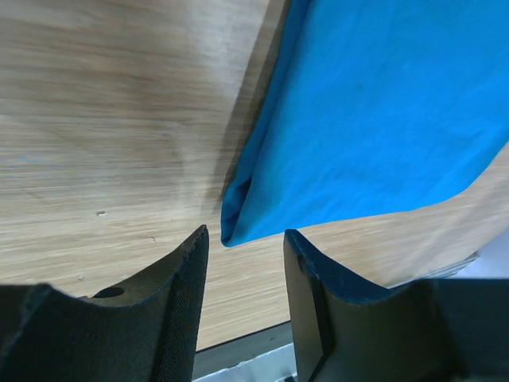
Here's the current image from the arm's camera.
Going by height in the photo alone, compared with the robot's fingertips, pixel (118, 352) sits lower.
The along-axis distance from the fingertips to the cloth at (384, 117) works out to 1.8 inches.
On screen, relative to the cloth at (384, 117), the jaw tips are lower.
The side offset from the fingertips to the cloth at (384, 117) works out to 2.7 inches right.
